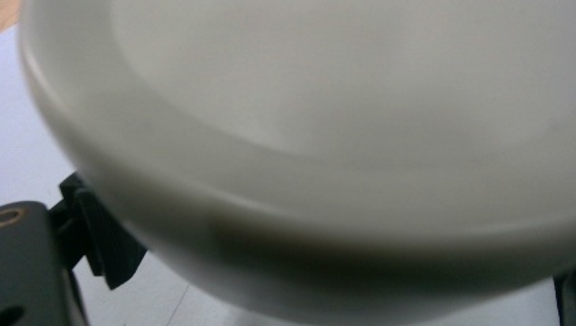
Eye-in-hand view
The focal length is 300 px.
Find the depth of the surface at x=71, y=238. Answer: 7.0 centimeters
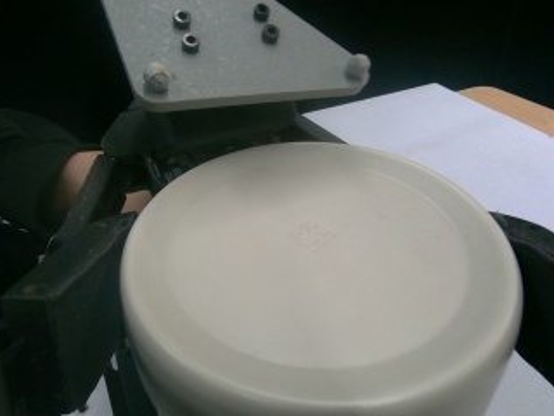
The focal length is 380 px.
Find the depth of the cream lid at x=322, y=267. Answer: 7.1 centimeters
